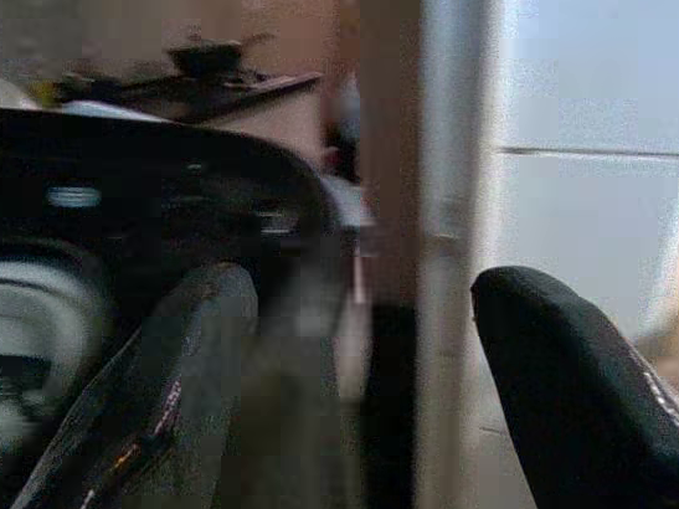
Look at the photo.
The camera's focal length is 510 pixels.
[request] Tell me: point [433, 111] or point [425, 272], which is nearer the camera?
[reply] Point [433, 111].
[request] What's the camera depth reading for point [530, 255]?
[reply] 39.3 cm.
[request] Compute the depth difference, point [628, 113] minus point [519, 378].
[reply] 24.6 cm.
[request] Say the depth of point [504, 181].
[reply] 37.5 cm.
